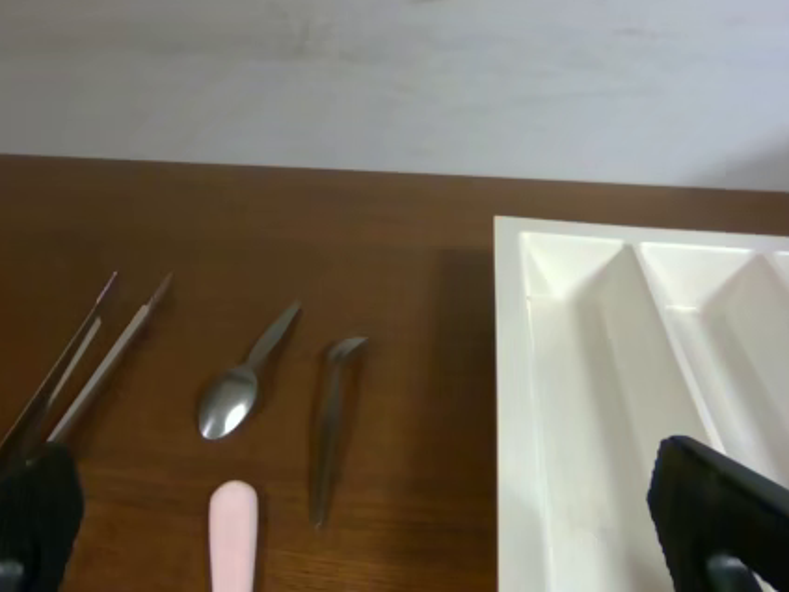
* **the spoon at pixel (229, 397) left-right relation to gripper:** Left.
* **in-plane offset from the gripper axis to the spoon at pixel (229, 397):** 7.8 centimetres left / 14.6 centimetres down.
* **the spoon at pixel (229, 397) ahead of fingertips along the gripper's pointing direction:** 19.7 centimetres.
